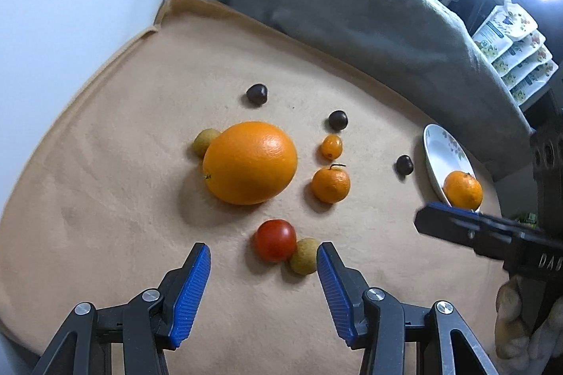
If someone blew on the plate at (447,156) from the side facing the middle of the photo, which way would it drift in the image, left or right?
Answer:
right
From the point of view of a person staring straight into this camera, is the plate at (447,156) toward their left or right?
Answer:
left
